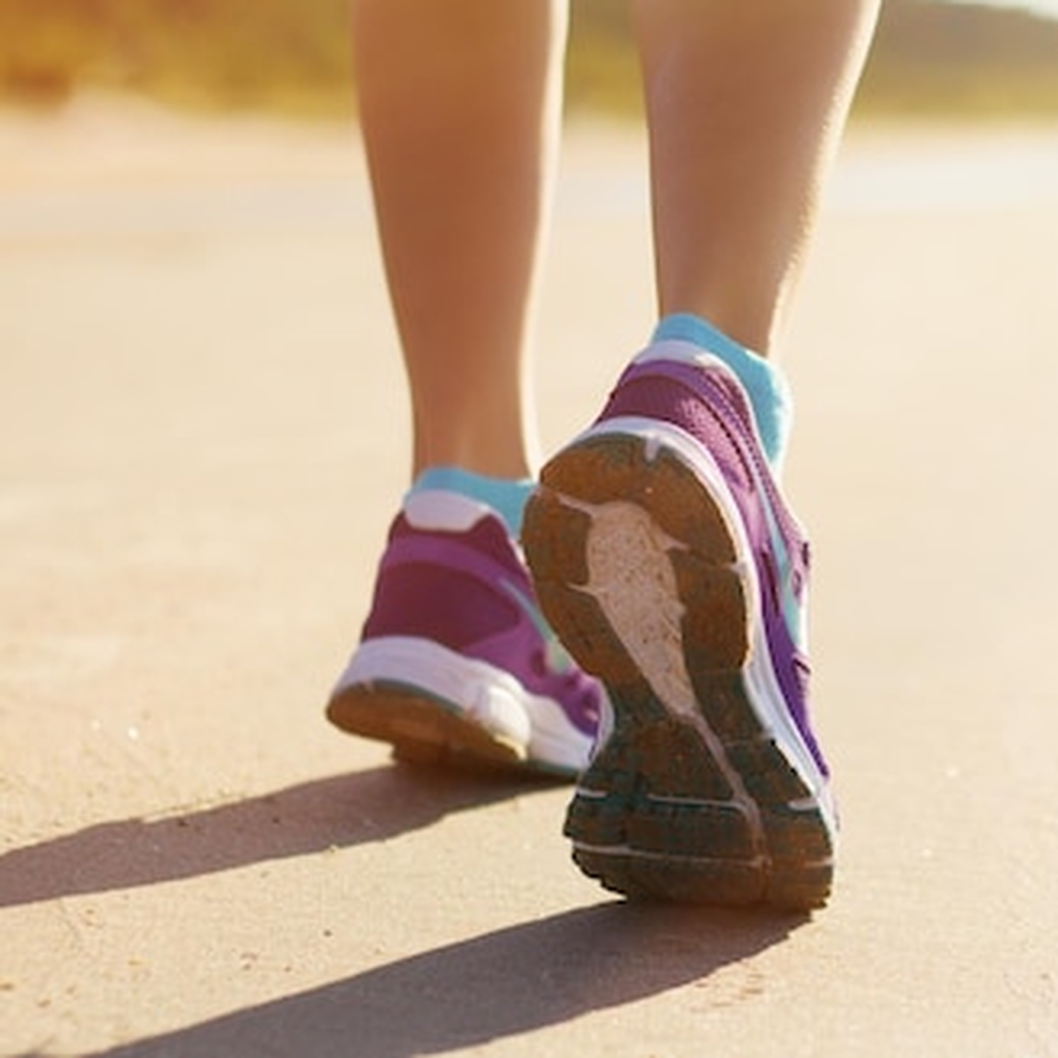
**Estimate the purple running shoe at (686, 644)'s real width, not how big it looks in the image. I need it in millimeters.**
86 mm.

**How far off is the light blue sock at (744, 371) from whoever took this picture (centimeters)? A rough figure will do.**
135 cm.

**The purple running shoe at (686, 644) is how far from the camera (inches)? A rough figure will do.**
51 in.

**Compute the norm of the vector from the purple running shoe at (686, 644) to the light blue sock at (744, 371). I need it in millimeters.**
116 mm.

